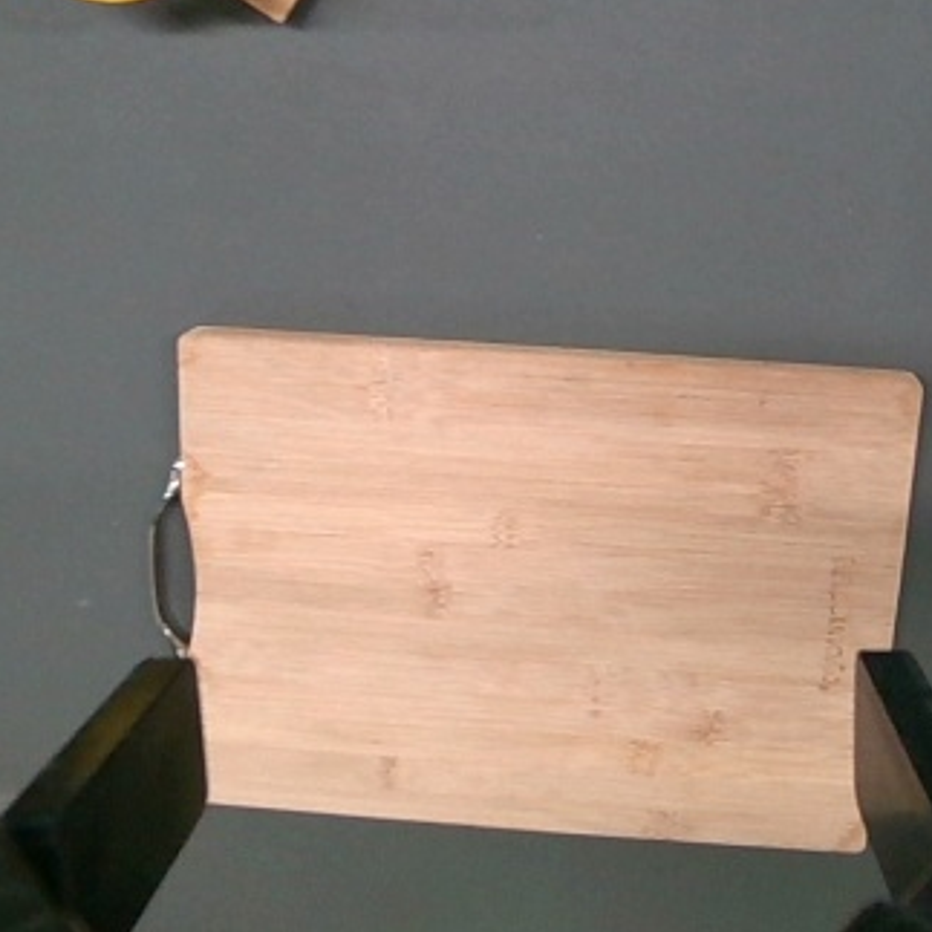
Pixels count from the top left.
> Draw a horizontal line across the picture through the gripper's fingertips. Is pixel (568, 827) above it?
no
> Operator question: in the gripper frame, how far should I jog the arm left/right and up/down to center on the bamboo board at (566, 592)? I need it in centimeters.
0.7 to the left and 10.1 down
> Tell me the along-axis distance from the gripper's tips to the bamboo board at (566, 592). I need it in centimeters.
34.3
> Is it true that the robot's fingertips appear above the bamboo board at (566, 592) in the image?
no
